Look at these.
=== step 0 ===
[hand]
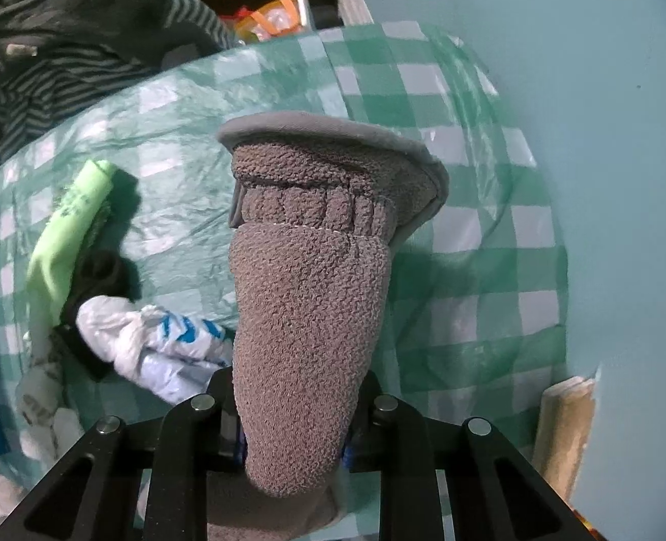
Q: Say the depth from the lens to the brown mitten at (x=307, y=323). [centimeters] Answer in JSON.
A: {"value_cm": 7.1}
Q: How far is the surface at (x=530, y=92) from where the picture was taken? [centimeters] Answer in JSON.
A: {"value_cm": 17.9}
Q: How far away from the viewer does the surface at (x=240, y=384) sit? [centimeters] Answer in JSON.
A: {"value_cm": 7.3}
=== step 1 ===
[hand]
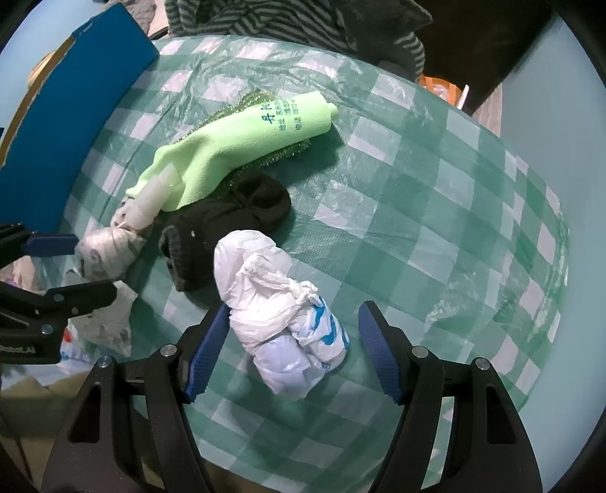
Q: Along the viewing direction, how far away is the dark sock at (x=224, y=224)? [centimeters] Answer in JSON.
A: {"value_cm": 11.9}
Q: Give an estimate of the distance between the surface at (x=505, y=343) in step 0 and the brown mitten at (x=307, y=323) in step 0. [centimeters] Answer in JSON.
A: {"value_cm": 16.9}
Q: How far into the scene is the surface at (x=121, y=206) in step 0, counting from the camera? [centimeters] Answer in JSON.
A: {"value_cm": 18.8}
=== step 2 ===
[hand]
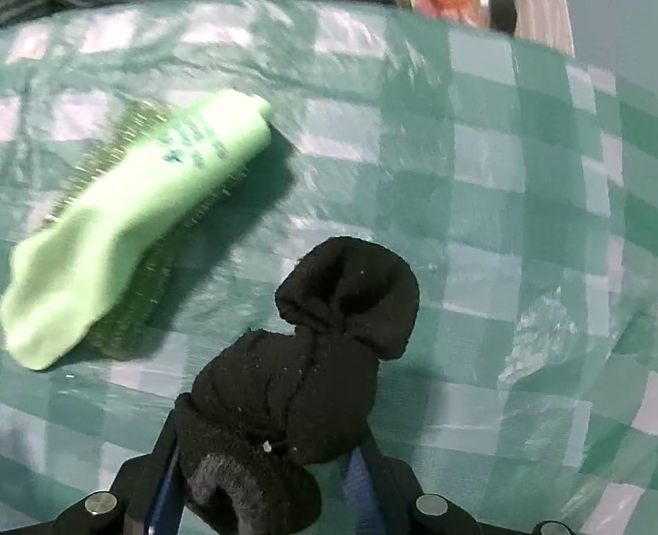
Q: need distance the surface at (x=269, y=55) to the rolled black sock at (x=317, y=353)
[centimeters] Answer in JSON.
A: {"value_cm": 16.2}
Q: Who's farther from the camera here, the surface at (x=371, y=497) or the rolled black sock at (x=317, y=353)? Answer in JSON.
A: {"value": "rolled black sock at (x=317, y=353)"}
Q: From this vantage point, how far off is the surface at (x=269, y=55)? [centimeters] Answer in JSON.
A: {"value_cm": 19.8}
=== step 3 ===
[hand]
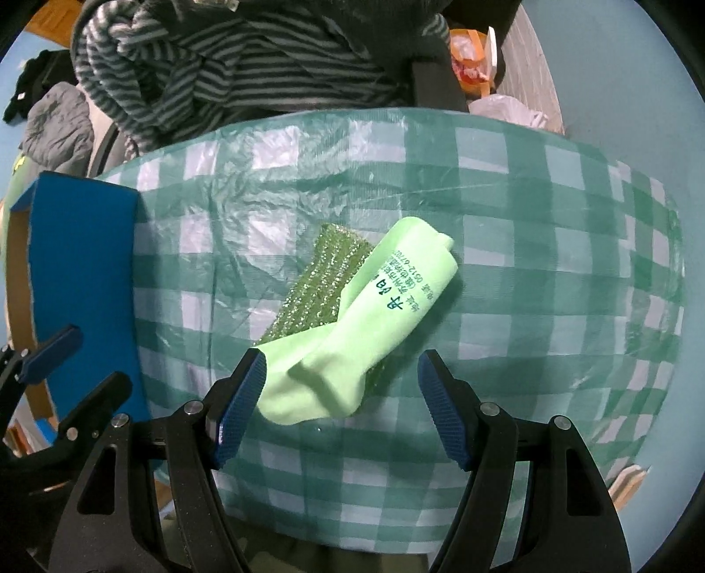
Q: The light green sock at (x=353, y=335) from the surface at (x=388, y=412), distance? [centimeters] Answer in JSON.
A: {"value_cm": 7.8}
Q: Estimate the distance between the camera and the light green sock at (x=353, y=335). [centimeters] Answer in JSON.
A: {"value_cm": 12.6}
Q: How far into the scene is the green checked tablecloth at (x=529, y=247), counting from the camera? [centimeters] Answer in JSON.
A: {"value_cm": 14.2}
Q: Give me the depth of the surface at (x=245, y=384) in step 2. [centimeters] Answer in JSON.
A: {"value_cm": 9.9}
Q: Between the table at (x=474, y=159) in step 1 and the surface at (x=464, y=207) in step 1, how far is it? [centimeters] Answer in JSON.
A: {"value_cm": 4.8}
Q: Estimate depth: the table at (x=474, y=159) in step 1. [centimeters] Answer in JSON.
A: {"value_cm": 14.1}
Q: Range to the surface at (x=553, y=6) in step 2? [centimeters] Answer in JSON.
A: {"value_cm": 59.9}
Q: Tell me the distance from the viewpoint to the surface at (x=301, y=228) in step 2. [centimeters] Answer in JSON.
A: {"value_cm": 18.3}
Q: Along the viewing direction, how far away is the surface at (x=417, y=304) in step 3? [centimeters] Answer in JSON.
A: {"value_cm": 12.6}
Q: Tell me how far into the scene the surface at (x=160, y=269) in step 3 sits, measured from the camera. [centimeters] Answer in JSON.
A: {"value_cm": 19.3}
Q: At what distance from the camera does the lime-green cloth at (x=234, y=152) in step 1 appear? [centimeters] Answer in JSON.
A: {"value_cm": 12.0}
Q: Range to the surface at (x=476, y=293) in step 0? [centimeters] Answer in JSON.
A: {"value_cm": 18.5}
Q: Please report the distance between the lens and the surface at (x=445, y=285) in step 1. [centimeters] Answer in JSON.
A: {"value_cm": 13.5}
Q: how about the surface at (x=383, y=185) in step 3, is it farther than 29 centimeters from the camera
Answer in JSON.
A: {"value": false}
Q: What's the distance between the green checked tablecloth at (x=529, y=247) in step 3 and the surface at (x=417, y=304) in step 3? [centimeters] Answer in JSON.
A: {"value_cm": 9.1}
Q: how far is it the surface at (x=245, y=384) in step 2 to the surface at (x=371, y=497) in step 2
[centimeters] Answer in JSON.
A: {"value_cm": 4.1}
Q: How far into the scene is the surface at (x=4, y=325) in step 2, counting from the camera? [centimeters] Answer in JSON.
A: {"value_cm": 16.9}
